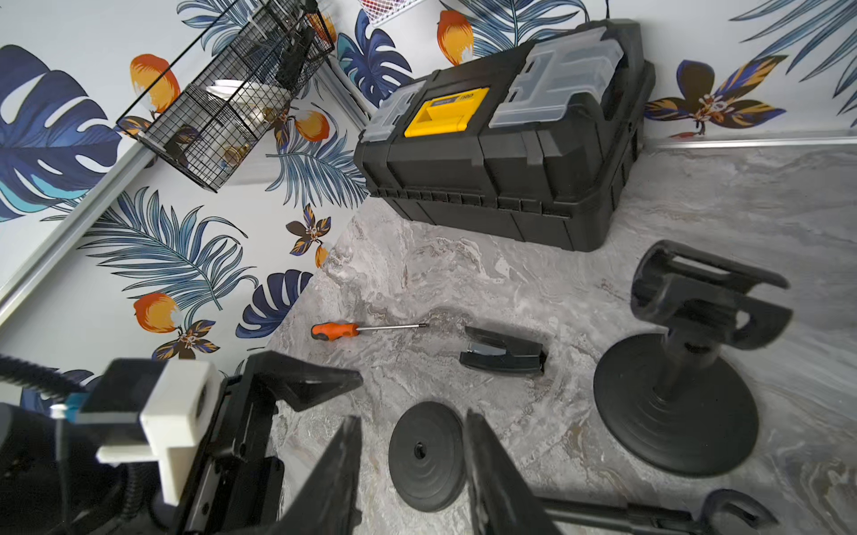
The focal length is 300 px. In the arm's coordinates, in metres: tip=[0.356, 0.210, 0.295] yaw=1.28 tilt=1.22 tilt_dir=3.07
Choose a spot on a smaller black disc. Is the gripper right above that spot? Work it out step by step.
Smaller black disc: at (426, 442)
Where the gripper would land: (572, 500)
Gap right in the image ≈ -0.150 m
Gap up in the image ≈ 0.057 m
Image right, in the arm's axes = (cos(yaw), sin(yaw)) = (cos(1.28), sin(1.28)) = (0.287, 0.958)
Image up, in the arm's axes = (-sin(yaw), cos(yaw)) = (-0.958, 0.287)
Move = gap right × image right + gap up × image up = -0.150 × (0.287, 0.958) + 0.057 × (-0.958, 0.287) = (-0.098, -0.127) m
New position = tip + move = (0.356, 0.210) + (-0.098, -0.127) = (0.258, 0.083) m
Length of the move = √((-0.098)² + (-0.127)²) = 0.160 m
Lined up (within 0.02 m)? 0.160 ≥ 0.02, so no
